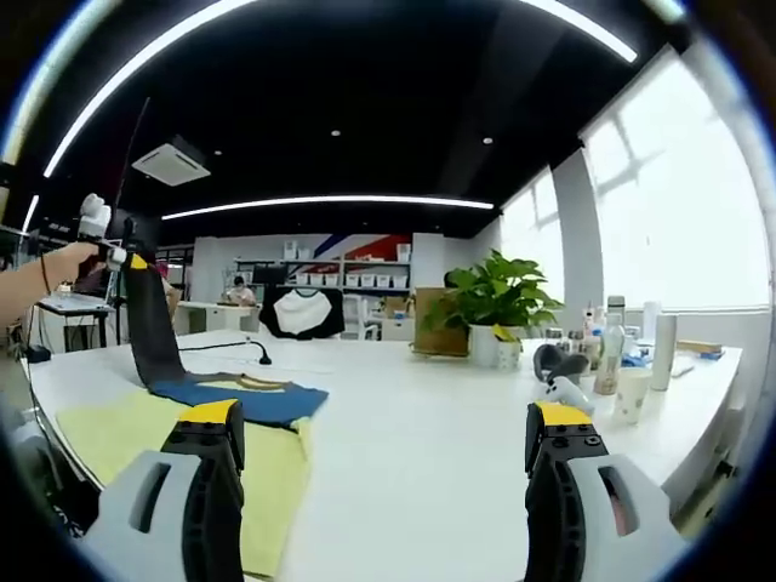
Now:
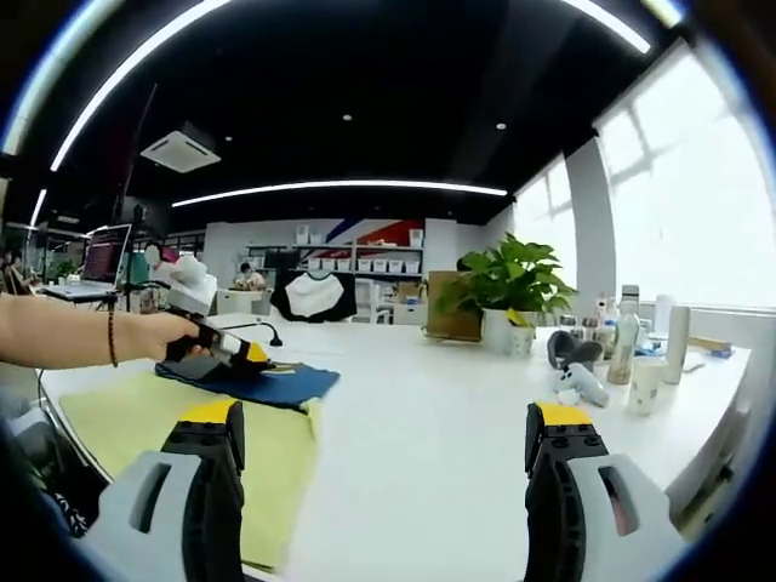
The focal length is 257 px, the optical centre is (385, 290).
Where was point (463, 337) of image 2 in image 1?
[451, 353]
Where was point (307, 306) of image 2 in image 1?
[295, 323]
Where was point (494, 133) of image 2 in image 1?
[480, 148]
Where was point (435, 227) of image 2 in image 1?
[423, 241]
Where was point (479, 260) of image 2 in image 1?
[465, 276]
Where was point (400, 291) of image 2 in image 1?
[388, 306]
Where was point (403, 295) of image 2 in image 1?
[391, 309]
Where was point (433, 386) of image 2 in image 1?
[420, 403]
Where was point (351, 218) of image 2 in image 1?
[338, 233]
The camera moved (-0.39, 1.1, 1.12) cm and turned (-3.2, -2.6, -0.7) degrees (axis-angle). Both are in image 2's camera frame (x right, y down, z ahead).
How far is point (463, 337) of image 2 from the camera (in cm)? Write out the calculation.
Same point in image 1: (451, 353)
Lens distortion: small
Corrected for the turn = (451, 353) rotated by (3.2, 2.6, 0.7) degrees = (462, 340)
Shift in y = 340 - 337 = 3 px, too small to triangulate
Depth ≈ 89.0 cm
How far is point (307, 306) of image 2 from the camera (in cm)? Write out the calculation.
Same point in image 1: (295, 323)
Lens distortion: small
Corrected for the turn = (295, 323) rotated by (3.2, 2.6, 0.7) degrees = (308, 307)
Shift in x = 308 - 307 = 1 px, too small to triangulate
Depth ≈ 126.8 cm
